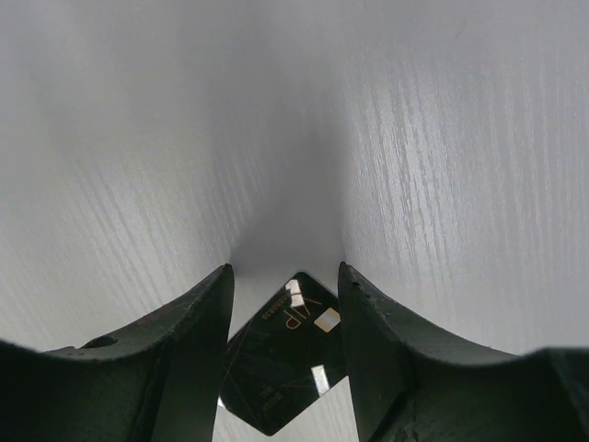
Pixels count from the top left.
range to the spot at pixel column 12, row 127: 137 millimetres.
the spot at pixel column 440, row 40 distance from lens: 123 millimetres.
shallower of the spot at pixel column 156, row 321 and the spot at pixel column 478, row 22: The spot at pixel column 156, row 321.
